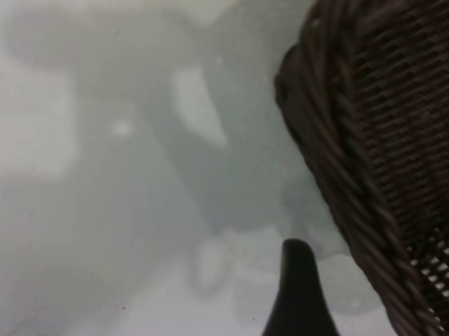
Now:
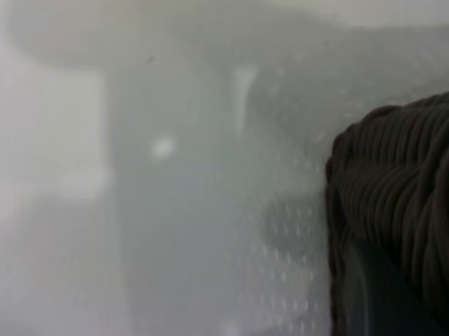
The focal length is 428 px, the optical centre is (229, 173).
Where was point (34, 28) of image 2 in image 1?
[27, 19]
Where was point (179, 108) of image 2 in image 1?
[145, 65]
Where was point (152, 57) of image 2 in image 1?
[118, 29]
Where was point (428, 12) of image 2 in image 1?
out of view
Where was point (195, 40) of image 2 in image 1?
[148, 11]
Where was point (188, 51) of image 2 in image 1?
[144, 20]
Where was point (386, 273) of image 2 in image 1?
on the gripper
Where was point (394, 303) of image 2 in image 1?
on the gripper
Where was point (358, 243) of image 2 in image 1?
on the gripper
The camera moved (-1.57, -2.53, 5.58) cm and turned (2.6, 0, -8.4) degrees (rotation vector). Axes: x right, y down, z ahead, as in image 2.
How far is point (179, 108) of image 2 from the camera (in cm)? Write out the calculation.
In image 1: (145, 65)
Lens distortion: small
With the camera's turn undone = (145, 65) rotated by (-2.6, 0, 8.4) degrees = (161, 74)
Disparity in y = 74 - 108 = -34 px
Pixels from centre = 74 - 173 = -99 px
Depth = (focal length * move down - pixels from centre * move ahead) / disparity = (428 * (-2.53) - (-99) * 5.58) / (-34) = (-1082.84 - (-552.42)) / (-34) = -530.42 / (-34) = 15.6 cm
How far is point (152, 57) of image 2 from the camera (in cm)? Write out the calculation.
In image 1: (118, 29)
Lens distortion: small
With the camera's turn undone = (118, 29) rotated by (-2.6, 0, 8.4) degrees = (140, 36)
Disparity in y = 36 - 57 = -21 px
Pixels from centre = 36 - 173 = -137 px
Depth = (focal length * move down - pixels from centre * move ahead) / disparity = (428 * (-2.53) - (-137) * 5.58) / (-21) = (-1082.84 - (-764.46)) / (-21) = -318.38 / (-21) = 15.2 cm
